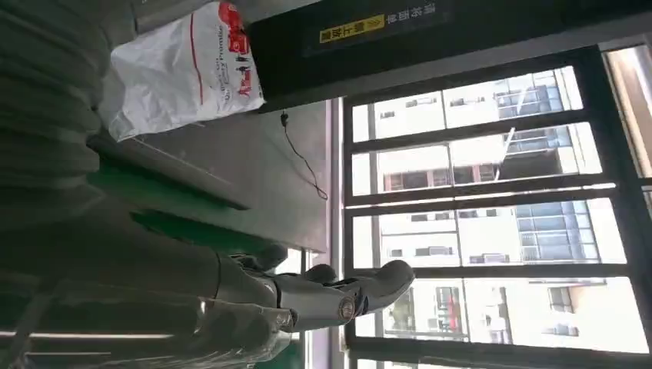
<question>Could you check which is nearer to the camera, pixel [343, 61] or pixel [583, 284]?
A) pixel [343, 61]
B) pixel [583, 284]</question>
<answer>A</answer>
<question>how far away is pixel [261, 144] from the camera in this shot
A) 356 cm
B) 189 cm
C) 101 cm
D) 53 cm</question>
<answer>D</answer>
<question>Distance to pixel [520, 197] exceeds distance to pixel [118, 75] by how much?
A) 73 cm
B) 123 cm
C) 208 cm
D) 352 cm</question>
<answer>C</answer>
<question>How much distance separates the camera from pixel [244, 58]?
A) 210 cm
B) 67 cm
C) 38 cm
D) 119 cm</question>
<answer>C</answer>
